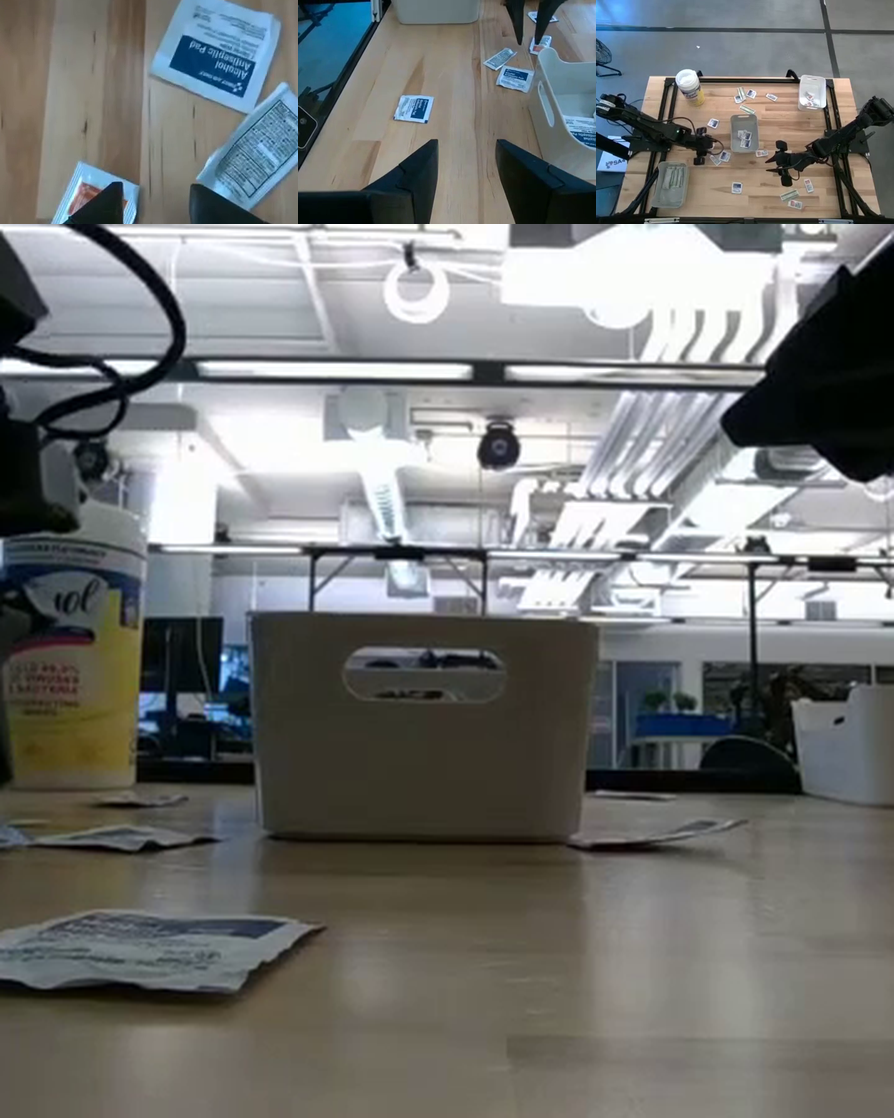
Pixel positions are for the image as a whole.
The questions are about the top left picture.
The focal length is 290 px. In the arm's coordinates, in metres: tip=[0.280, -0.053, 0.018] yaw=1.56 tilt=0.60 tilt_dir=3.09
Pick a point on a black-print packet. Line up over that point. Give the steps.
Black-print packet: pixel (262, 156)
Where the gripper would land: (158, 203)
Error right in the picture ≈ 0.047 m
Error up in the picture ≈ 0.021 m
Picture right, in the arm's axes = (cos(yaw), sin(yaw)) = (cos(1.56), sin(1.56)) = (0.011, 1.000)
Picture up, in the arm's axes = (-sin(yaw), cos(yaw)) = (-1.000, 0.011)
Move = error right × picture right + error up × picture up = 0.047 × (0.011, 1.000) + 0.021 × (-1.000, 0.011) = (-0.020, 0.047) m
Target = tip + move = (0.280, -0.053) + (-0.020, 0.047) = (0.260, -0.006) m
Length of the move = √((-0.020)² + 0.047²) = 0.051 m
Lined up to begin with (within 0.02 m)? 0.051 ≥ 0.02, so no
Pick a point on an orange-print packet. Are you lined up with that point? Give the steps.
Orange-print packet: pixel (81, 194)
Where the gripper would land: (158, 203)
Error right in the picture ≈ -0.033 m
Error up in the picture ≈ 0.005 m
Picture right, in the arm's axes = (cos(yaw), sin(yaw)) = (cos(1.56), sin(1.56)) = (0.011, 1.000)
Picture up, in the arm's axes = (-sin(yaw), cos(yaw)) = (-1.000, 0.011)
Move = error right × picture right + error up × picture up = -0.033 × (0.011, 1.000) + 0.005 × (-1.000, 0.011) = (-0.005, -0.033) m
Target = tip + move = (0.280, -0.053) + (-0.005, -0.033) = (0.275, -0.086) m
Length of the move = √((-0.005)² + (-0.033)²) = 0.033 m
Lined up (within 0.02 m)? 0.033 ≥ 0.02, so no
